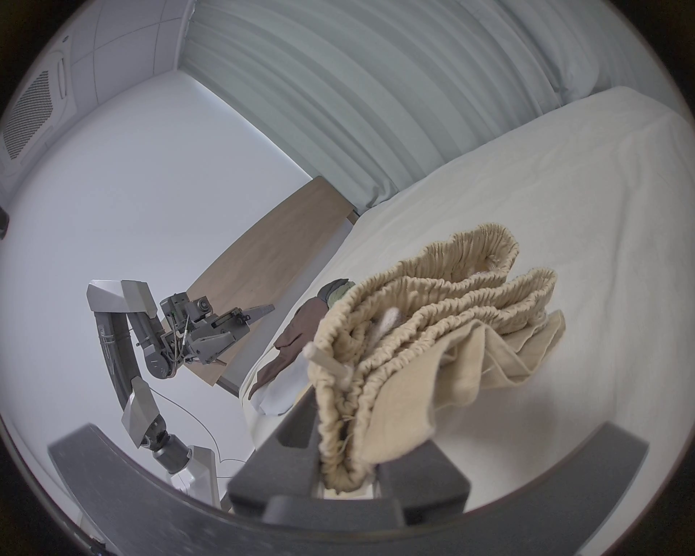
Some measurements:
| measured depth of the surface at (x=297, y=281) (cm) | 110.6 |
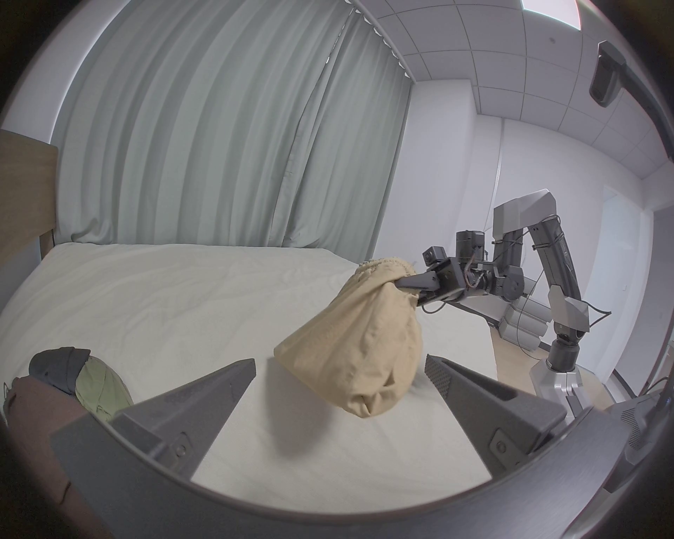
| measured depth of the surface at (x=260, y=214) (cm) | 121.3 |
